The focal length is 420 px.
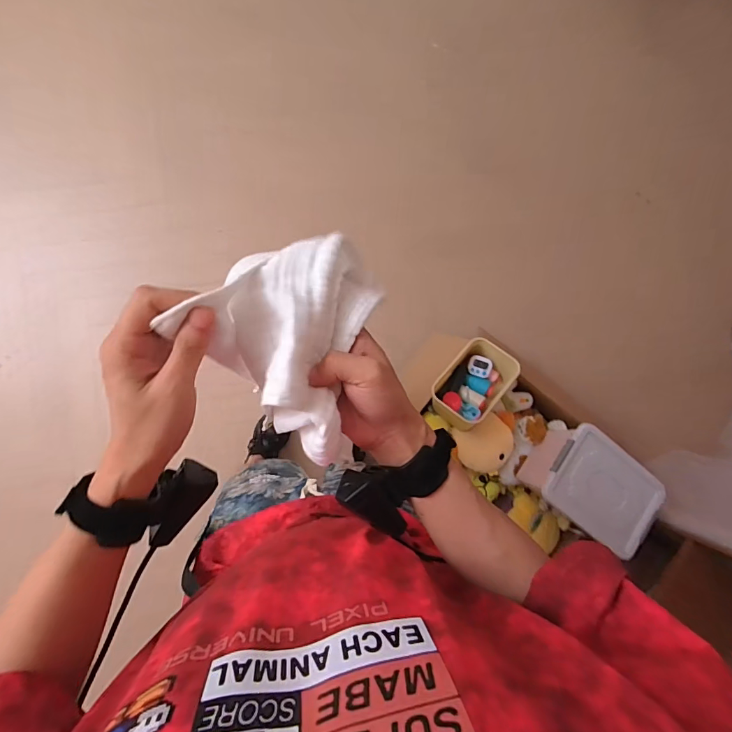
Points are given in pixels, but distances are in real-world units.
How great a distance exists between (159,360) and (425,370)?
1136 mm

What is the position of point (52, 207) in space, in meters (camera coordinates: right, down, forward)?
(-1.219, -0.616, 1.630)

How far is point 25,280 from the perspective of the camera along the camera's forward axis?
154.6 cm

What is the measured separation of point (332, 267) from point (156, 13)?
66.27 inches

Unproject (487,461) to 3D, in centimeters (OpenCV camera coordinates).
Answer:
(37.5, 29.4, 128.9)

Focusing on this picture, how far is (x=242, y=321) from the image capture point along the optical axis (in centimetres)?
33.4

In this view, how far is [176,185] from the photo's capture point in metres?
1.562

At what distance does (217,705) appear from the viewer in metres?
0.204

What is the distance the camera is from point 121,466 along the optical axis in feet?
0.913

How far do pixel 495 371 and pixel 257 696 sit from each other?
1.224 meters

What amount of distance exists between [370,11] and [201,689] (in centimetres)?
187.2

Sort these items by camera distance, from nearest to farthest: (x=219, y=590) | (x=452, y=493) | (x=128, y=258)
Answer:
(x=219, y=590), (x=452, y=493), (x=128, y=258)

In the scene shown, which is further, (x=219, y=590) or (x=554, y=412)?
(x=554, y=412)

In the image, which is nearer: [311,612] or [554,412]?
[311,612]

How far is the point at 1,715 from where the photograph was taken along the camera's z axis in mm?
256

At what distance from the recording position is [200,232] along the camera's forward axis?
1.574 metres

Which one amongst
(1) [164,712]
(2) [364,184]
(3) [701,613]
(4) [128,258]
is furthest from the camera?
(2) [364,184]

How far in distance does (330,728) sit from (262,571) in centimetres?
15.6

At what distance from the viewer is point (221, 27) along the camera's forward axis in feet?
4.316

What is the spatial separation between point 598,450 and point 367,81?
155.6 cm

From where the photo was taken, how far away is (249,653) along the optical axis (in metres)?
0.237

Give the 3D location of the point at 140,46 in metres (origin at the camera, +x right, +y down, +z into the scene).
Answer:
(-0.781, -1.105, 1.448)
